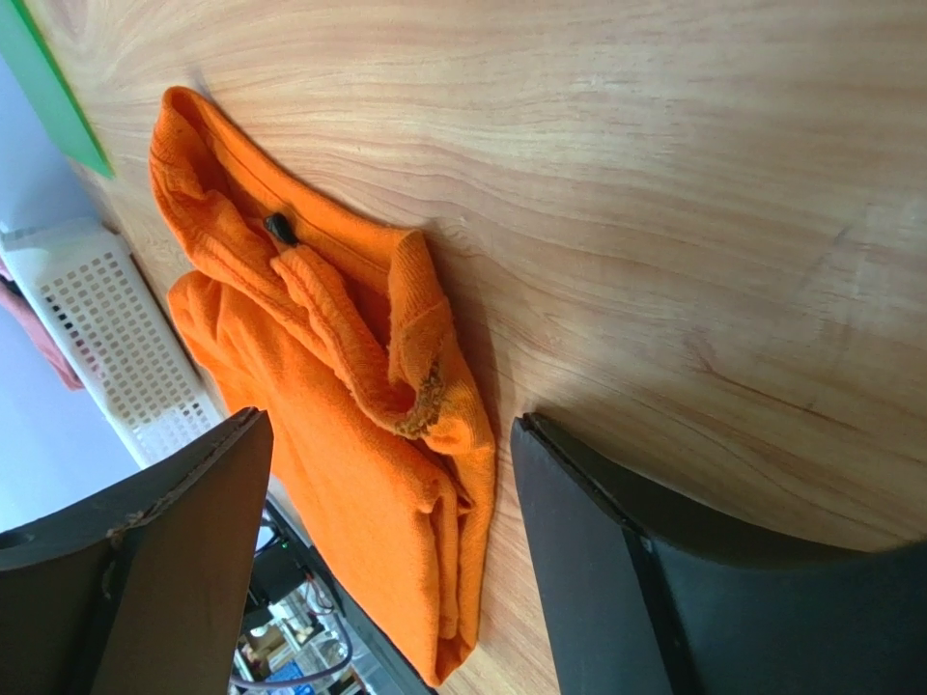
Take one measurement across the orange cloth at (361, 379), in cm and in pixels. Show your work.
Real span ≈ 19.9 cm
Endpoints: (174, 87), (482, 568)
Apparent span = √((482 − 174)² + (568 − 87)²) = 571 px
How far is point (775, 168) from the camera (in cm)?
7.0
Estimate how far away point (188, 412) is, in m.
0.733
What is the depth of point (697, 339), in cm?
9.3
